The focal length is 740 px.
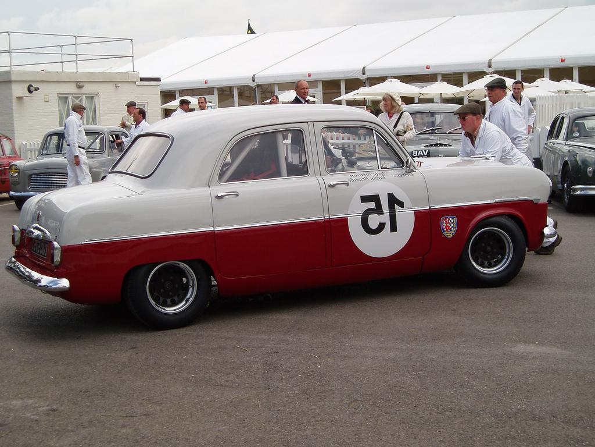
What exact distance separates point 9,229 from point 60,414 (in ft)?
27.4

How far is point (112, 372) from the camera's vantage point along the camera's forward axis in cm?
489

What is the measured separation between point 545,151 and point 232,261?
31.9 feet

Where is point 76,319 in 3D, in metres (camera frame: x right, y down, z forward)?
(-1.86, 0.81, 6.27)

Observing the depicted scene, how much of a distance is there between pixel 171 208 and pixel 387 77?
79.2ft

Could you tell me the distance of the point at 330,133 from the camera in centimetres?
643

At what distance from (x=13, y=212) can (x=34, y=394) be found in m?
10.8

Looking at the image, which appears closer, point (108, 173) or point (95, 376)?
point (95, 376)

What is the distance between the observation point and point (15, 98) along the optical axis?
22172 mm

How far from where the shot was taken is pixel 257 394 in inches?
173

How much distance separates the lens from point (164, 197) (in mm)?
5742

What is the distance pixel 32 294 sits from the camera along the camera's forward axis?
7.17 metres

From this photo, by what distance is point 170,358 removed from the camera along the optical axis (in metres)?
5.12

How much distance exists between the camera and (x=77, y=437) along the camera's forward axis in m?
3.87

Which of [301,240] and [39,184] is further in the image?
[39,184]

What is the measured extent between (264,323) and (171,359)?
106 cm

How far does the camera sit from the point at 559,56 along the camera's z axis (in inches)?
992

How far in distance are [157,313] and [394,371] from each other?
1.99 metres

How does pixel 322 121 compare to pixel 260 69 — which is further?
pixel 260 69

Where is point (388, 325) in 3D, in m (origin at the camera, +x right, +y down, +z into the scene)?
(0.70, 0.79, 5.75)

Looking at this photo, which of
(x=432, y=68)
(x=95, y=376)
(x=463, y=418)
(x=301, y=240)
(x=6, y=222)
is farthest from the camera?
(x=432, y=68)

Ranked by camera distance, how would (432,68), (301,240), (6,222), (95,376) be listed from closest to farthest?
1. (95,376)
2. (301,240)
3. (6,222)
4. (432,68)

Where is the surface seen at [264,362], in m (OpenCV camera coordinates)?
(-0.22, 0.93, 4.97)
